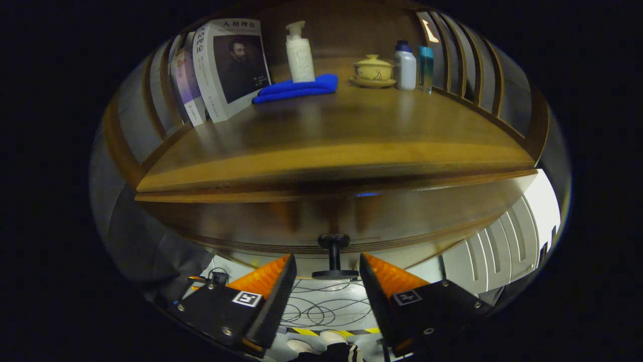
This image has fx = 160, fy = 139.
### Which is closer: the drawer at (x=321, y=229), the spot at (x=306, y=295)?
The drawer at (x=321, y=229), I think.

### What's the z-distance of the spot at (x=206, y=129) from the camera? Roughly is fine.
About 18 centimeters.

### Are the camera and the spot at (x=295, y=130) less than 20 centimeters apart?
yes

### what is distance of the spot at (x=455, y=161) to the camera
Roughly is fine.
It's roughly 8 centimeters from the lens.

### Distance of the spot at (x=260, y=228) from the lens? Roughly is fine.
Estimated at 12 centimeters.

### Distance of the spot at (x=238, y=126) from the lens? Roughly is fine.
Roughly 16 centimeters from the viewpoint.

